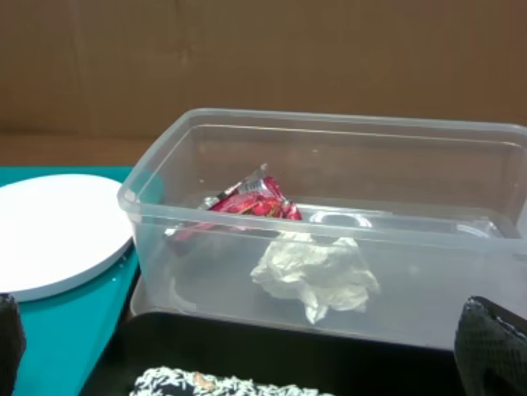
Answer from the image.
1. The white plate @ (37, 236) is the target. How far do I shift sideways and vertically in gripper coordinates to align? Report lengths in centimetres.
You'd move 19.1 cm to the left and 17.9 cm down.
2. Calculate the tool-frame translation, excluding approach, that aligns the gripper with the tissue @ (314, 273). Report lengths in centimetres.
To center the tissue @ (314, 273) on the tool axis, the gripper moves 5.0 cm to the right and 12.3 cm down.
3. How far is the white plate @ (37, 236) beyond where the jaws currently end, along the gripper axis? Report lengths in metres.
0.284 m along the approach axis.
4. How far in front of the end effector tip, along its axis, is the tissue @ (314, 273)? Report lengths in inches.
6.5 in or so.
